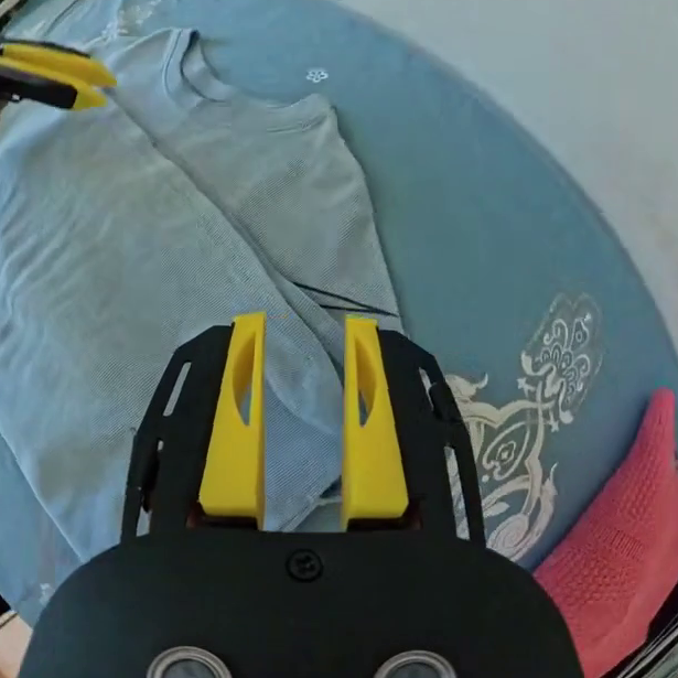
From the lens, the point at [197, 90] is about 27.7 centimetres away.
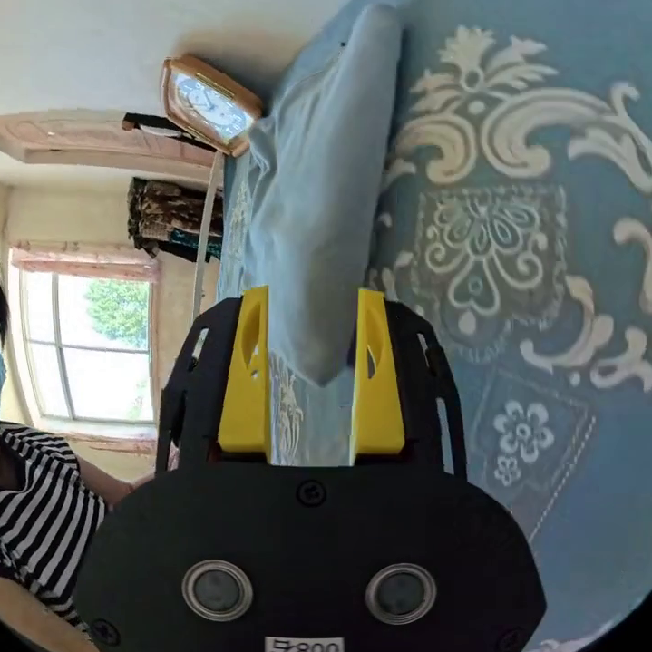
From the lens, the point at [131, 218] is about 191.0 centimetres away.
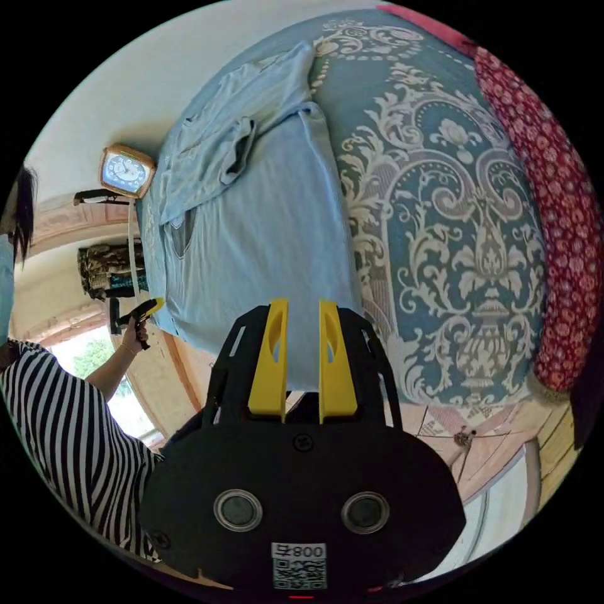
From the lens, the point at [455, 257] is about 12.9 centimetres away.
